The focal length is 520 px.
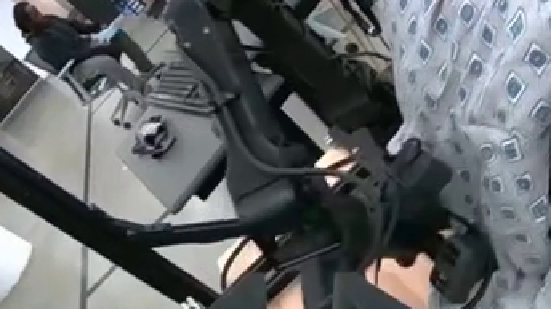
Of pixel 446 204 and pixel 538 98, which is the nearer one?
pixel 538 98

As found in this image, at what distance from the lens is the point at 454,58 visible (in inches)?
17.64

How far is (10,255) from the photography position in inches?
155.73

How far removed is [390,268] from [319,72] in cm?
25.8

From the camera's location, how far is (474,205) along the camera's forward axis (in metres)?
0.477

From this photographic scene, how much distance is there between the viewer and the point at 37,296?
366.3 cm

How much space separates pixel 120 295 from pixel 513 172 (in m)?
2.778

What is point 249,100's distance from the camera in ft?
1.429

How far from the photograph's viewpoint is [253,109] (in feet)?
1.425

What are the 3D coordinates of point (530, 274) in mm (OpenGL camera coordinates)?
(228, -108, -468)

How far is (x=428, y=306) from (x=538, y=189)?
220 millimetres

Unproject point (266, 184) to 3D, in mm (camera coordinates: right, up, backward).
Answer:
(-8, -25, -419)

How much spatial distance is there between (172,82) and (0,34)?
4441 millimetres

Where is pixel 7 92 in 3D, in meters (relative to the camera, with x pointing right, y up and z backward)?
(-2.709, 0.628, -5.183)

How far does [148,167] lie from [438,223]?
2.870 feet

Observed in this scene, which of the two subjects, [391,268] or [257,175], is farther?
[391,268]

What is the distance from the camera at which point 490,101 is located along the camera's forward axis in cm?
41.6

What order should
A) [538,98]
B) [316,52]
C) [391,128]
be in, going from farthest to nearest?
[391,128], [316,52], [538,98]

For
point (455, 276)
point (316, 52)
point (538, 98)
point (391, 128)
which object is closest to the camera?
point (538, 98)

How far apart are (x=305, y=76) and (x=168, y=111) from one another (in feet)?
2.590

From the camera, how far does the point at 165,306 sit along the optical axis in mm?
2490

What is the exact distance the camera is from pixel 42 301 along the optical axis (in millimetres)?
3577

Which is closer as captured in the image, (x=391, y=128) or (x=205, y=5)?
(x=205, y=5)
